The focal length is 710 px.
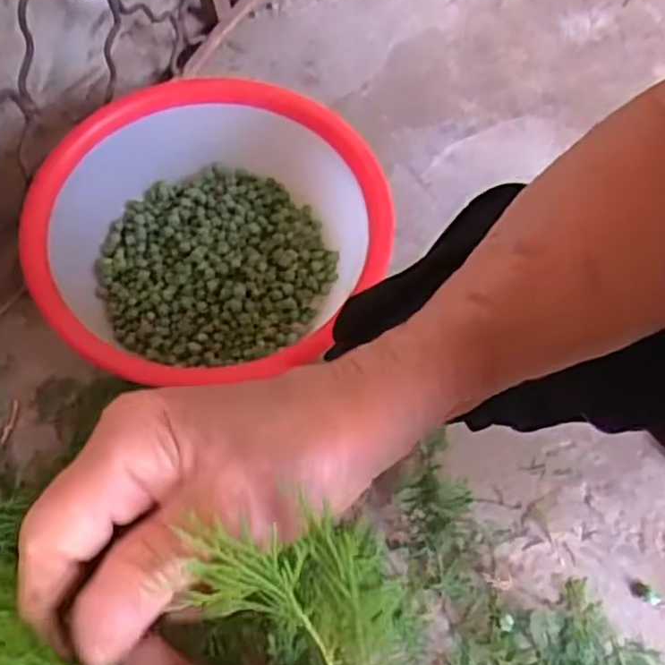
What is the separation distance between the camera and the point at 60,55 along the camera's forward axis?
80.0cm

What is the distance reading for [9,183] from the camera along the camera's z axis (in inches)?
31.56

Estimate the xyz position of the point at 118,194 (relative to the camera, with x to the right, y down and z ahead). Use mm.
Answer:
(-250, -162, 813)

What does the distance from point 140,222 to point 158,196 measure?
0.043 m

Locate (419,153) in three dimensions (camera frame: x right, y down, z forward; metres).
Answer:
(0.111, -0.229, 0.898)

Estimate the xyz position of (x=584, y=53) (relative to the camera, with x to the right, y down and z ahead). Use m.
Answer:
(0.360, -0.401, 1.012)

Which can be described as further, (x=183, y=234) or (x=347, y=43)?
(x=347, y=43)

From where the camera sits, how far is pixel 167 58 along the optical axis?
0.907 m

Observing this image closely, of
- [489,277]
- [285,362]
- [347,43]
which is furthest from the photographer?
[347,43]

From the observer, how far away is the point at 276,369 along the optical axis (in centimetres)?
63.1

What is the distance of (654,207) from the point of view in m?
0.276

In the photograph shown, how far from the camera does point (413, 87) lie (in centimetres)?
94.1

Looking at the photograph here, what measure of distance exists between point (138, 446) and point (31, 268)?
1.870 ft

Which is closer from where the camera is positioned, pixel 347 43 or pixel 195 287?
pixel 195 287

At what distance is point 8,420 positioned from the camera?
71.1 centimetres

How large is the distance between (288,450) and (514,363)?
0.325 ft

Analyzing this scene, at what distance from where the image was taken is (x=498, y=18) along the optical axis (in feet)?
3.352

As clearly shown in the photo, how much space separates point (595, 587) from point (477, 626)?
0.121 metres

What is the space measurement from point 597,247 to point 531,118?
74.1cm

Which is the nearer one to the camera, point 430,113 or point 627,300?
point 627,300

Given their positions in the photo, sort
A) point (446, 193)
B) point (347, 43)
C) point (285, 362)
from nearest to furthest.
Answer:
point (285, 362), point (446, 193), point (347, 43)

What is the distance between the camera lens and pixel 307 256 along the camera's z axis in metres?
0.805

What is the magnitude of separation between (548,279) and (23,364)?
2.092 feet
